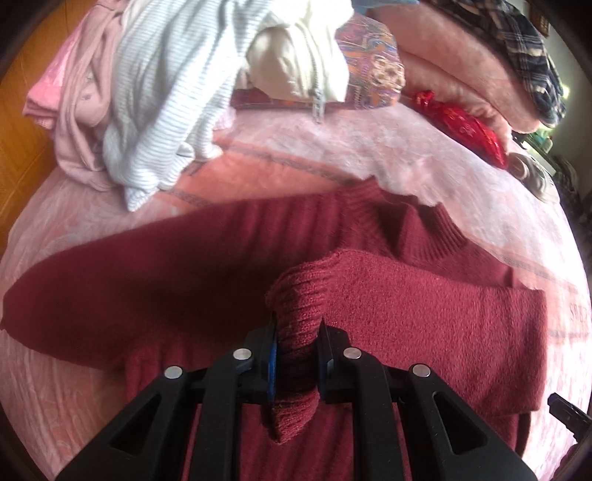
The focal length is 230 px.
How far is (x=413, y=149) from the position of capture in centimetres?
33.5

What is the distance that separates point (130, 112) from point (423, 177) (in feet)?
1.39

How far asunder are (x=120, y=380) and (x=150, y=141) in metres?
0.24

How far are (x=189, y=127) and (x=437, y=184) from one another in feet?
1.15

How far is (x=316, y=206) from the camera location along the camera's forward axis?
0.747 ft

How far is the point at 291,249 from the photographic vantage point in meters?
0.20

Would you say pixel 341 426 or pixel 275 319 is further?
pixel 341 426

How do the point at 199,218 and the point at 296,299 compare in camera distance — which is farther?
the point at 199,218

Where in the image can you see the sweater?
[426, 318]

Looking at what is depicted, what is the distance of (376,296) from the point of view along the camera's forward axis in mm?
150

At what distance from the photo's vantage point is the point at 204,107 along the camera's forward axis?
214 mm

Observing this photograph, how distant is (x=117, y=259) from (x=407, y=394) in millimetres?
273

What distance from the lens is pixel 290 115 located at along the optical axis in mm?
347

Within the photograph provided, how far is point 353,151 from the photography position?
1.000 feet

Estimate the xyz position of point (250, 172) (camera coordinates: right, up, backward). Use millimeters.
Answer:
(-57, 98, -269)

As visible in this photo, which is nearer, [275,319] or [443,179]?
[275,319]

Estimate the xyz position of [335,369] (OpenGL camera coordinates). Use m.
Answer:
(0.014, -0.042, -0.073)

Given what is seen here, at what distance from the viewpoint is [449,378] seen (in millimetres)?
130
